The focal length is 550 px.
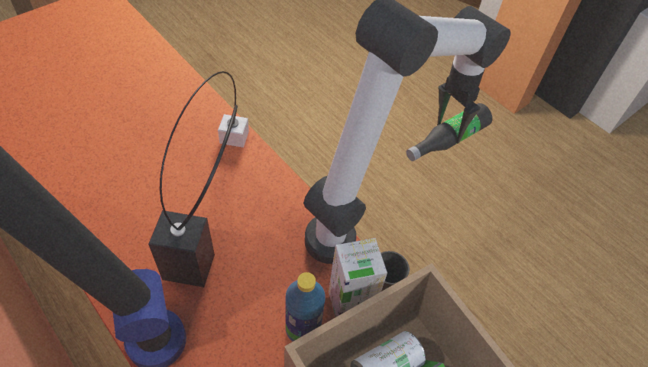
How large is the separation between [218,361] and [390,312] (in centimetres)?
33.4

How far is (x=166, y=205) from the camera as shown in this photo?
1.222m

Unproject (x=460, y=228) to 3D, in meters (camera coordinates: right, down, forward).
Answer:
(0.537, 0.179, 2.165)

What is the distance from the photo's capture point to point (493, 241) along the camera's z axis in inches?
84.18

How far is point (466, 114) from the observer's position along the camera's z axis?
1175 millimetres

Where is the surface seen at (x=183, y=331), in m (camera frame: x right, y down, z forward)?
(-0.260, 0.274, 1.021)

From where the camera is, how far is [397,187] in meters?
2.268

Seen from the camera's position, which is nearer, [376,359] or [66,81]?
[376,359]

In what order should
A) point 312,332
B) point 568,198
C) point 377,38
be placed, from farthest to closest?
point 568,198 → point 312,332 → point 377,38

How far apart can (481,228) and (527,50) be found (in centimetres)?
79.6

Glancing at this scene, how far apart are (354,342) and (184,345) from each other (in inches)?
12.51

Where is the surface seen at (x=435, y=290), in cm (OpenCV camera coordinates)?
(19.9, 19.2, 98.5)

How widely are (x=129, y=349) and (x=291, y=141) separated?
1.486 metres

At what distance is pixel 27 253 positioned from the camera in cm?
199.1

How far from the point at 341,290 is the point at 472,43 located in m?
0.499

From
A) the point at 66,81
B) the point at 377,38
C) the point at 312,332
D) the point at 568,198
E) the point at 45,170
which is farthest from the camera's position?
the point at 568,198

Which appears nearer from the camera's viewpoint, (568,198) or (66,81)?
(66,81)

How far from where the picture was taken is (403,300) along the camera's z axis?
101.5cm

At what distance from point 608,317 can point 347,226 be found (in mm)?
1392

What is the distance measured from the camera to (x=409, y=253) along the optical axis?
2085 mm

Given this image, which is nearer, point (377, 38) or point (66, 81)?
point (377, 38)

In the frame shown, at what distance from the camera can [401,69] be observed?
0.805 meters

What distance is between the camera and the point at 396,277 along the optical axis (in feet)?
3.647
